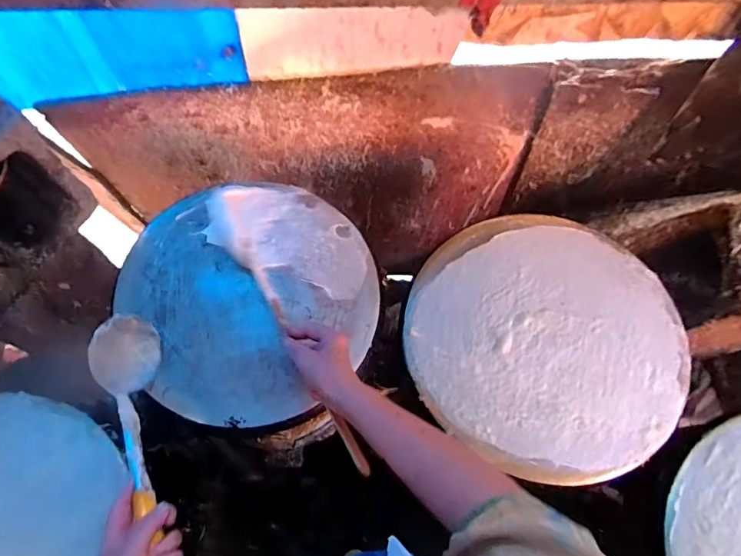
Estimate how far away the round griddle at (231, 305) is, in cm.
64.3
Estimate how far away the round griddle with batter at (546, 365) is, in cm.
61.9
